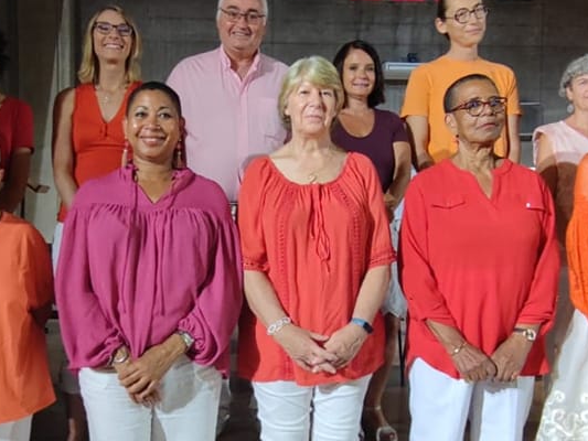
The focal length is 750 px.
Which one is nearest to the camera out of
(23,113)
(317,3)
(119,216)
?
(119,216)

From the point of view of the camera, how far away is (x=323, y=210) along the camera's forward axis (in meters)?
2.38

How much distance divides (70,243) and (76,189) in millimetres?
776

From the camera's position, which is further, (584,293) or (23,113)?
(23,113)

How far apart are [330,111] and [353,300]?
61 cm

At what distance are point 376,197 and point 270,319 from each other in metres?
0.53

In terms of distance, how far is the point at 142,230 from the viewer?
89.8 inches

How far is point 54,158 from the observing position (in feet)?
9.88

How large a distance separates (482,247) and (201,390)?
1007mm

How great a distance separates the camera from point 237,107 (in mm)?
2916

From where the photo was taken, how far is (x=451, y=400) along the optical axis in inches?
96.6

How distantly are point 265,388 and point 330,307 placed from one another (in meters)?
0.34

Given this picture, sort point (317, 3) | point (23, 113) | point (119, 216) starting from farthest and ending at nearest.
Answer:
point (317, 3) → point (23, 113) → point (119, 216)

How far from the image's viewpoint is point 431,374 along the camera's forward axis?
8.10ft

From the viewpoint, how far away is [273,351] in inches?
92.8

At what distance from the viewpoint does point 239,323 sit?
2.49 metres

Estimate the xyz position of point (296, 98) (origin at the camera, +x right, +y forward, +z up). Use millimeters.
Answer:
(2, 2433, 388)

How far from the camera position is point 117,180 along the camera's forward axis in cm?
233

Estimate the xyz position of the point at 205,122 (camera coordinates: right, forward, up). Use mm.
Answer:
(-347, 2912, 375)

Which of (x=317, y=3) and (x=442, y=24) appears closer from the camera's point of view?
(x=442, y=24)

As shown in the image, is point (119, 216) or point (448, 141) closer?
point (119, 216)

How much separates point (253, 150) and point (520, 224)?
103 centimetres

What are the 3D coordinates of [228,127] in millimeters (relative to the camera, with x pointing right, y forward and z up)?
(-257, 2912, 357)
